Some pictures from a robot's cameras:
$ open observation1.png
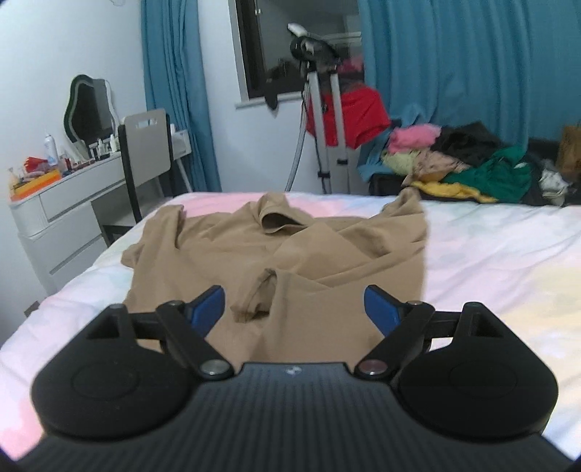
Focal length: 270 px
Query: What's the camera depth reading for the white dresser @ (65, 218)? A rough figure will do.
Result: 86 centimeters
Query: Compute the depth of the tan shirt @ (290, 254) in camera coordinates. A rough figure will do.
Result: 32 centimeters
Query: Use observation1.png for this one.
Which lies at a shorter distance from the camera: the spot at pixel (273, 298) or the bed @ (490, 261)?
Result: the spot at pixel (273, 298)
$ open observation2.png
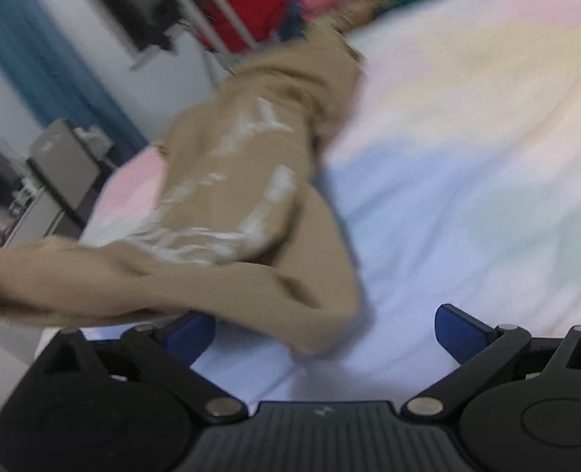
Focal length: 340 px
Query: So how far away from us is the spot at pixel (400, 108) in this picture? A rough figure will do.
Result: 32 centimeters
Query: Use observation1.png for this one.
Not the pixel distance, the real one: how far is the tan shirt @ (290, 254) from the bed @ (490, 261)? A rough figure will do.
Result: 27 centimeters
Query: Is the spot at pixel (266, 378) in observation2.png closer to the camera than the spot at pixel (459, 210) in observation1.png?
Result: yes
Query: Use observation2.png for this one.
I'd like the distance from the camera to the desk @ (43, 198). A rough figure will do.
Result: 122 centimeters
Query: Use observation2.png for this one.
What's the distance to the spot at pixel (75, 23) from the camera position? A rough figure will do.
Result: 135 centimeters
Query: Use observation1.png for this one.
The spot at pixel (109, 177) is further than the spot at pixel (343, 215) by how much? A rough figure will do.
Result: 62 centimeters
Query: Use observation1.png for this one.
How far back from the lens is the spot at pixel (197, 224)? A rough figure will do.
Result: 45 centimeters
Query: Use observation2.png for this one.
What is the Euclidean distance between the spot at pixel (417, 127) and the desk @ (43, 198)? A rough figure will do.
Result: 153 centimeters
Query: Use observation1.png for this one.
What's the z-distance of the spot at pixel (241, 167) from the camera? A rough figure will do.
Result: 179 centimeters
